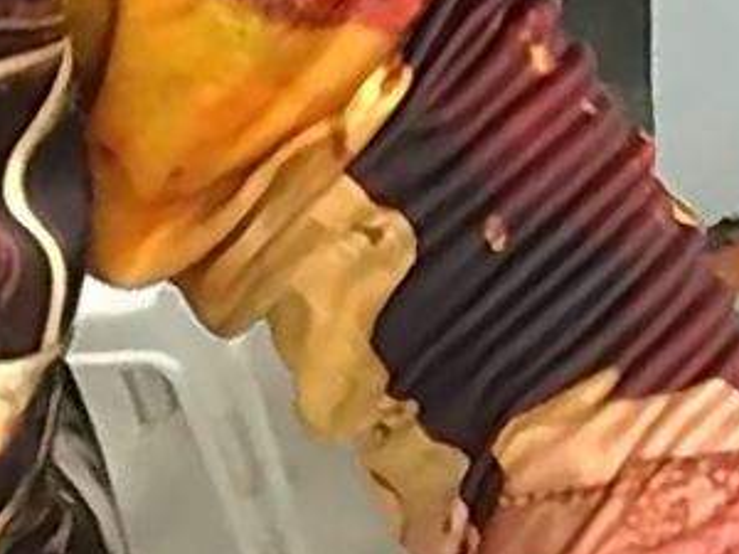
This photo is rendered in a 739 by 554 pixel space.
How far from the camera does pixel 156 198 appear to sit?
298 mm

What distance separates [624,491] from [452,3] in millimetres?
110

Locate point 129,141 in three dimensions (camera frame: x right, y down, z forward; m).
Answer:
(-0.044, -0.025, 0.280)

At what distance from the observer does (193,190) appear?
0.304 meters

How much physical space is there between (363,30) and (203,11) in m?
0.036

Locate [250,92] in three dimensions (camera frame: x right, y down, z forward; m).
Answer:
(-0.022, -0.036, 0.284)

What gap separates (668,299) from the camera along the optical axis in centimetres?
28.6

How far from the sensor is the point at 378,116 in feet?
0.982

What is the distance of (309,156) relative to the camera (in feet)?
1.001

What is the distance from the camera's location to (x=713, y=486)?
0.269 metres

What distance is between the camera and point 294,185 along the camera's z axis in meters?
0.309

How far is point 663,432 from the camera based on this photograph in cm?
27.1

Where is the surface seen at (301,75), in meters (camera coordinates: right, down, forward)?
(-0.013, -0.040, 0.289)

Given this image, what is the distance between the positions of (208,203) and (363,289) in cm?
4.2

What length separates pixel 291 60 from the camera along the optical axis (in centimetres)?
28.4

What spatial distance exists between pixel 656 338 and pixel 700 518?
0.038 m
